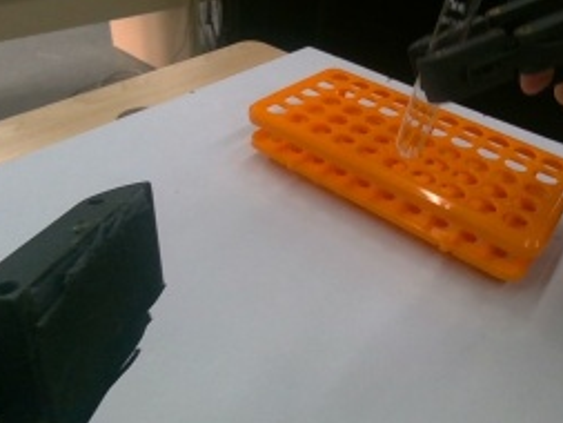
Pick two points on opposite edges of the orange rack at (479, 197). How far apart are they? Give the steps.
Actual size ≈ 24.3 cm
Edge pixels: (276, 91), (552, 229)
Size in the image = √((552 − 276)² + (229 − 91)²) = 309 px
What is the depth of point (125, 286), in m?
0.079
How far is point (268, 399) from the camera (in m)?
0.247
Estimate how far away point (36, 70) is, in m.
1.932
